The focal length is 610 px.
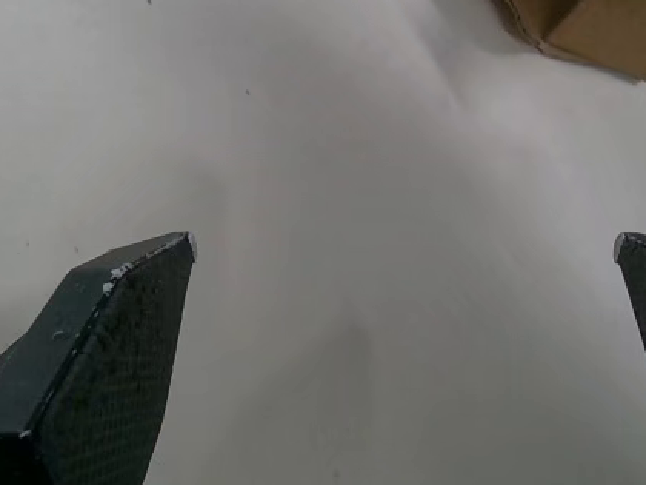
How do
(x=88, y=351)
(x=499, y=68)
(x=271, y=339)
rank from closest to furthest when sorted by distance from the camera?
(x=88, y=351), (x=271, y=339), (x=499, y=68)

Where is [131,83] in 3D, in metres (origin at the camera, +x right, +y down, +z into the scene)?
(-0.042, -0.035, 0.132)

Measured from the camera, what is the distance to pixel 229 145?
13.4 centimetres

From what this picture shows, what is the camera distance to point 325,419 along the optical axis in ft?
0.383

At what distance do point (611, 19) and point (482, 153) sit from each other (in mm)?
59

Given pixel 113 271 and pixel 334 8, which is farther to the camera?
pixel 334 8

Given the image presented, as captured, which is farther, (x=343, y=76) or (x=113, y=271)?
(x=343, y=76)

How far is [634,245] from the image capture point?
0.314 ft

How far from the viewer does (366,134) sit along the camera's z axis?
14.7 cm

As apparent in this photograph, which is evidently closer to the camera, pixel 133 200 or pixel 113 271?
pixel 113 271

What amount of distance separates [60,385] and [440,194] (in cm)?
10.4

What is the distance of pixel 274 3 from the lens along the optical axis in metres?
0.152

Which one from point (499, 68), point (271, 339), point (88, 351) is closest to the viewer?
point (88, 351)

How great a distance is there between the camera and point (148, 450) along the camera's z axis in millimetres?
82

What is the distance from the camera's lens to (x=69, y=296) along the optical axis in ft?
0.235

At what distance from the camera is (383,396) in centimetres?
12.2

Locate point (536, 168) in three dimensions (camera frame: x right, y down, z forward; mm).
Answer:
(57, -20, 160)

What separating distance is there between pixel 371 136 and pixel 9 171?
0.258 feet

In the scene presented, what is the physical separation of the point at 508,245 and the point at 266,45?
0.251 feet

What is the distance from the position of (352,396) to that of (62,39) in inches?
3.85

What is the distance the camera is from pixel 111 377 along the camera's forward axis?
0.071m

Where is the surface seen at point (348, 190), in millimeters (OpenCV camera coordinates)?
(6, -12, 139)
